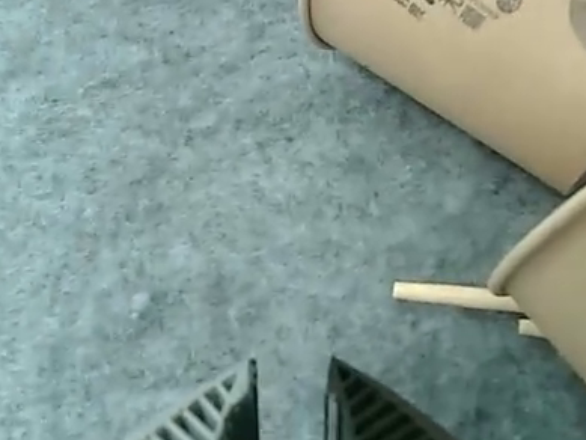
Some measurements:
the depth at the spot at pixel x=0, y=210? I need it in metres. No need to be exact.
Roughly 0.17 m from the viewpoint.
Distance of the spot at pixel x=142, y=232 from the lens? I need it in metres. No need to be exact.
Estimated at 0.17 m.
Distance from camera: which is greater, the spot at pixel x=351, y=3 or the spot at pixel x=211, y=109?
the spot at pixel x=211, y=109
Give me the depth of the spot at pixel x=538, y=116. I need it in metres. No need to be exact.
It's about 0.14 m away.
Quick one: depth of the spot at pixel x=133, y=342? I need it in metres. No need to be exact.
Looks like 0.16 m.
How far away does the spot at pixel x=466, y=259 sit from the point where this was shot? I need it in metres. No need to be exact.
I'd estimate 0.16 m.
